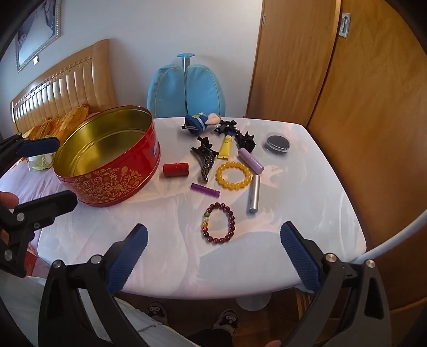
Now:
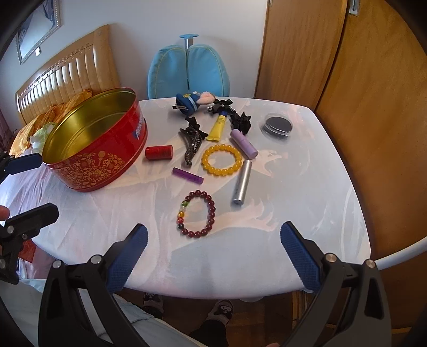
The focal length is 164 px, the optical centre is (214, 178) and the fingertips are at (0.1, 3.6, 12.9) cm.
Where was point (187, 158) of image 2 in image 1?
[204, 174]
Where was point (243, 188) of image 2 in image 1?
[256, 198]
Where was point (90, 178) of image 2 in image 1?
[110, 193]
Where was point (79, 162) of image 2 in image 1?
[101, 176]
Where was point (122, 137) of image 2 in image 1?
[140, 153]
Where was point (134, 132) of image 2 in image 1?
[152, 150]
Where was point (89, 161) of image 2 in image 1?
[112, 176]
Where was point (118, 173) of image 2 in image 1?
[137, 188]
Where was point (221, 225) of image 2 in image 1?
[241, 231]
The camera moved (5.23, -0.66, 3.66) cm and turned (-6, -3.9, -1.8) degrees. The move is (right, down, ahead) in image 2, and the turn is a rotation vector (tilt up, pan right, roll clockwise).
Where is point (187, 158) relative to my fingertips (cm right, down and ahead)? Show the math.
Same point in image 1: (204, 174)
Lens distortion: small
With the camera's turn undone = (204, 174) rotated by (6, 3.9, 1.8) degrees = (216, 157)
Shift in x = 216 - 187 = 29 px
Pixels from centre = 216 - 214 = 2 px
Depth = (focal length × move right - pixels from centre × move ahead) / shift = (164 × 5.23 - 2 × 3.66) / 29 = (857.72 - 7.32) / 29 = 850.4 / 29 = 29.3 cm
Right of the camera = (x - centre x) × depth / focal length = (187 - 214) × 29.3 / 164 = -4.8 cm
Down from the camera = (y - centre y) × depth / focal length = (158 - 178) × 29.3 / 164 = -3.6 cm
Offset = (right, down, depth) - fingertips = (-4.8, -3.6, 29.3) - (0.1, 3.6, 12.9) = (-4.9, -7.2, 16.4) cm
Would closing now pinch that exact spot? no
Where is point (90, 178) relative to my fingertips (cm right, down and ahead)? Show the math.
Same point in image 1: (110, 193)
Lens distortion: too large to triangulate
Depth ≈ 24.1 cm
Right of the camera ≈ -23.1 cm
Down from the camera ≈ 0.2 cm
Offset = (right, down, depth) - fingertips = (-23.1, 0.2, 24.1) - (0.1, 3.6, 12.9) = (-23.2, -3.4, 11.2) cm
Would closing now pinch that exact spot? no
